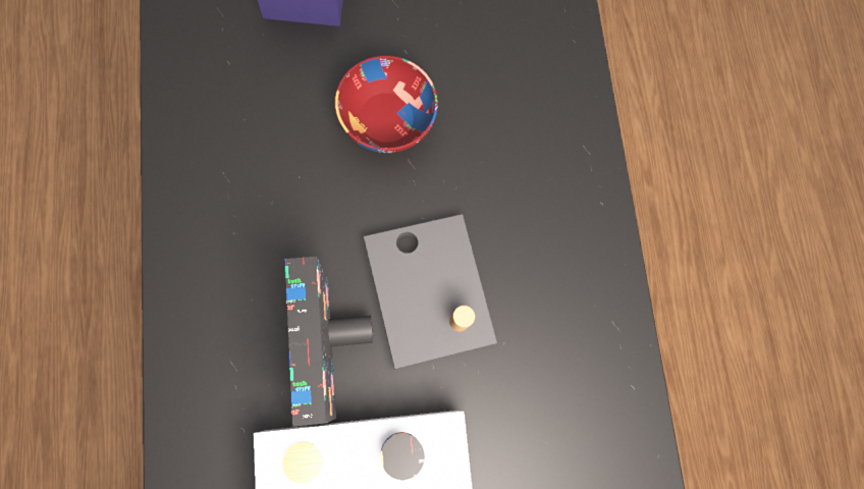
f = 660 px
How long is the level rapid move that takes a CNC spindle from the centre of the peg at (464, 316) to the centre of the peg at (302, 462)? 20 cm.
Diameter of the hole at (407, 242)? 2 cm.
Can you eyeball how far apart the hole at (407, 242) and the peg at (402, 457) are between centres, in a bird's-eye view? 21 cm.
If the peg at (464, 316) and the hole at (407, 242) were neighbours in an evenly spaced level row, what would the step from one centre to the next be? 10 cm.
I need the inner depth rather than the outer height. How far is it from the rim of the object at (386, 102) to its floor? 4 cm.
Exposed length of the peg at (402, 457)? 3 cm.
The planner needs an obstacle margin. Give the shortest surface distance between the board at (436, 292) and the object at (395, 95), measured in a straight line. 8 cm.
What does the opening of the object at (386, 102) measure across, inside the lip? 10 cm.
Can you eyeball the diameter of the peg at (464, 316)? 2 cm.
